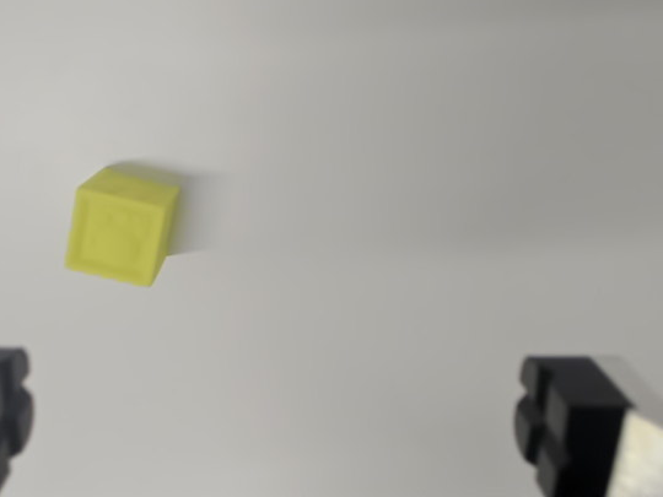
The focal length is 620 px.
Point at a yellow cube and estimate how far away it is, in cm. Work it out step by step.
Position in the image: (120, 227)
Edge pixels: (110, 277), (132, 176)
Apparent size = sqrt((132 - 110)^2 + (277 - 176)^2) = 103 px
Actual size ≈ 6.9 cm
Depth = focal length * actual size / apparent size = 620 * 6.9 / 103 = 41.5 cm
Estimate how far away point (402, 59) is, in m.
0.397
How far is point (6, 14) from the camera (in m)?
0.395
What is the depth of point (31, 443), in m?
0.485
